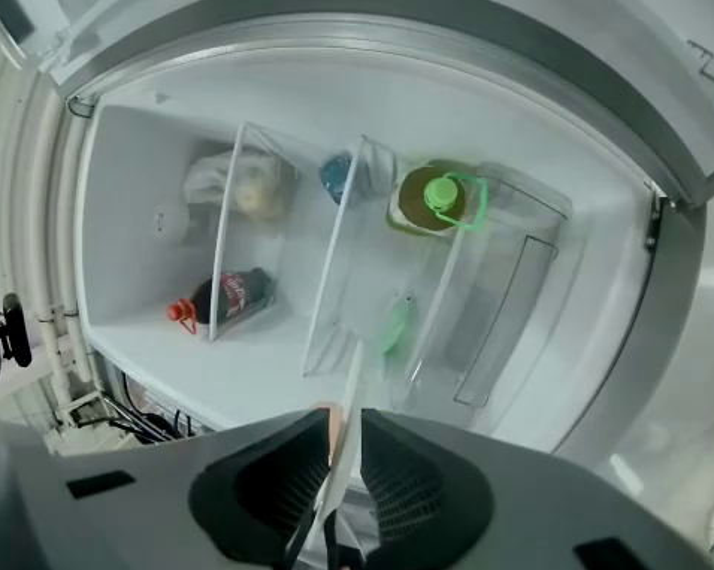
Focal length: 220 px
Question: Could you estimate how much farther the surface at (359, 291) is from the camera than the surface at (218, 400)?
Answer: approx. 347 mm

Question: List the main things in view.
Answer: Fridge, shelves, red-capped bottle, green-capped jug, plastic bag, clear door bin or drawer, gripper

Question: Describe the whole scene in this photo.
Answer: A wide-angle view looks into an open fridge with white walls and several shelves. Inside are a dark bottle with a red cap, a jug with a green cap and handle, a green item and a plastic bag with something pale in it. A dark gripper at the bottom of the view is holding something thin and pale.

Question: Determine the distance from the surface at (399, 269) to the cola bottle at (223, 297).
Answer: approx. 423 mm

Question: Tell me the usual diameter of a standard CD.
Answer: About 12 centimetres

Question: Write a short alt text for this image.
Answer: A gripper reaches toward an open fridge holding a few drinks and a plastic bag.

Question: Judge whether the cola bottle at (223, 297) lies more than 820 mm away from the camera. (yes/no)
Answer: no

